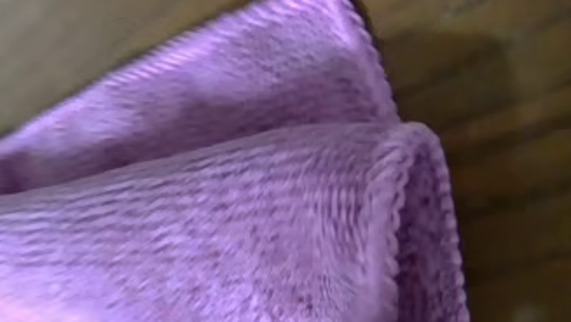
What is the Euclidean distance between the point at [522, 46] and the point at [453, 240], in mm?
29 mm.
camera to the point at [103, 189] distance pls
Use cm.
12.4 cm.
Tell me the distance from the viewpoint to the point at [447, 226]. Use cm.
8.3 cm.
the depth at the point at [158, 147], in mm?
125 mm.
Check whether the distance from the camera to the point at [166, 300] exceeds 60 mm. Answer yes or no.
Yes.
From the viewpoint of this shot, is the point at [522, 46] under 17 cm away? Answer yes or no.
Yes.
